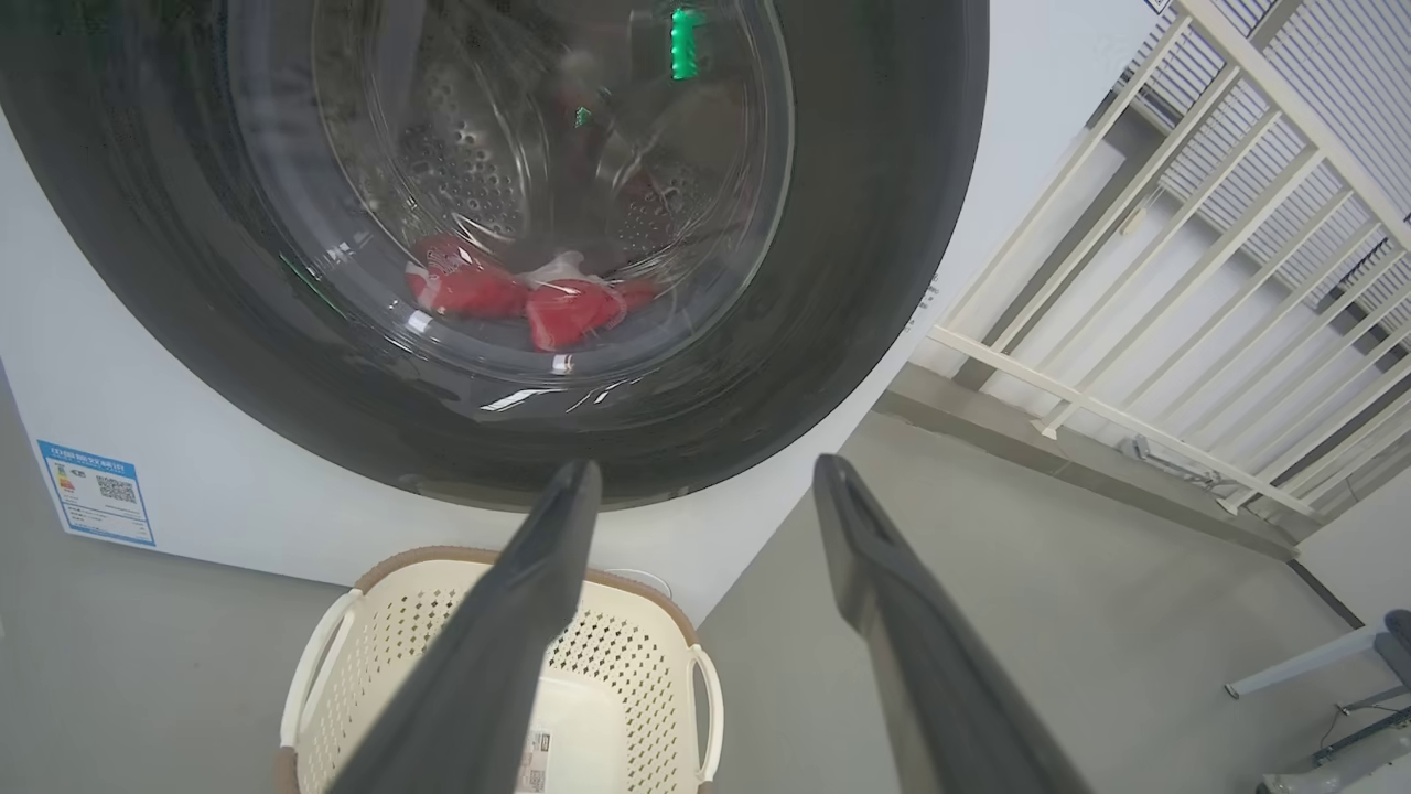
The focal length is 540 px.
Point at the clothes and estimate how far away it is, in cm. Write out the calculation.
Pixel: (518, 303)
Edge pixels: (413, 250), (619, 322)
Size in the image = sqrt((619 - 413)**2 + (322 - 250)**2) = 218 px
Actual size ~ 16.7 cm
Depth = focal length * actual size / size in the image = 540 * 16.7 / 218 = 41.4 cm
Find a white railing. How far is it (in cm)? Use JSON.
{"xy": [1239, 232], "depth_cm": 125.1}
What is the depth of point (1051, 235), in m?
1.397
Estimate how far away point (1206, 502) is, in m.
1.783
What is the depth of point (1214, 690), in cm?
109.3
